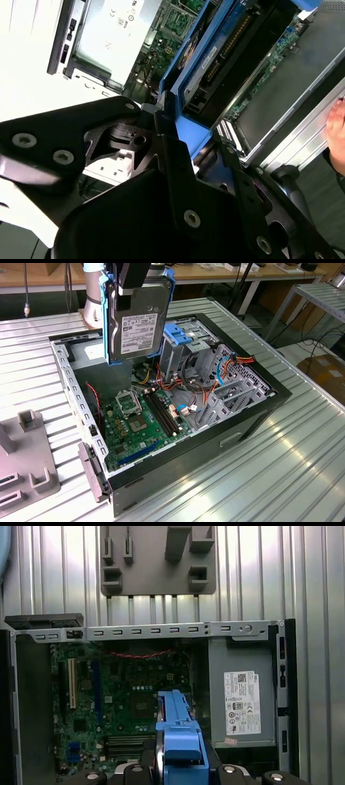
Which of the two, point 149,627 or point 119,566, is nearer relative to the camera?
point 149,627

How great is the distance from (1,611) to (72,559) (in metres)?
0.16

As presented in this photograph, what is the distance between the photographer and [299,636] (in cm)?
48.6

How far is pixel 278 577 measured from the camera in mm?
482

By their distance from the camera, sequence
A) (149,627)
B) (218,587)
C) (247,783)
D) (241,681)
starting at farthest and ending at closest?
(218,587) → (241,681) → (149,627) → (247,783)

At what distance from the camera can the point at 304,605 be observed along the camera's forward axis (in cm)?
48.6

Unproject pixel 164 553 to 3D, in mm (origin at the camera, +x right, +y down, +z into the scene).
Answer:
(-15, -183, 464)

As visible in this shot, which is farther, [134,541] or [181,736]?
[134,541]

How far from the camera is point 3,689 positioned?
0.29m

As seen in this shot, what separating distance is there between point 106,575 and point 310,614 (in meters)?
0.37

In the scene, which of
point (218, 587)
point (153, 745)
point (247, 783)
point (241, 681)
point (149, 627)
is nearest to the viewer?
point (247, 783)

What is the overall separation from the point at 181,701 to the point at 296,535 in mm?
430

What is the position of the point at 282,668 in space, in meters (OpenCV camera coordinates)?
(0.129, 0.015, 0.314)

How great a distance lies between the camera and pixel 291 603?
19.04 inches

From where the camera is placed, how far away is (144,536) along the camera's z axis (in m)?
0.46

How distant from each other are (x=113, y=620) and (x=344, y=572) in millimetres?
434

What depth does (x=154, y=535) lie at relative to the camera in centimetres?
46.0

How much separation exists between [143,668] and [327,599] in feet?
1.18

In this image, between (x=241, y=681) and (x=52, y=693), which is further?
(x=52, y=693)

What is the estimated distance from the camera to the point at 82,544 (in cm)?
46.0

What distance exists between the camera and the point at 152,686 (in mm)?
458

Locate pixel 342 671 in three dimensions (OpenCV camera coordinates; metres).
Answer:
(0.312, 0.029, 0.492)

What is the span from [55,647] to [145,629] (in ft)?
0.75
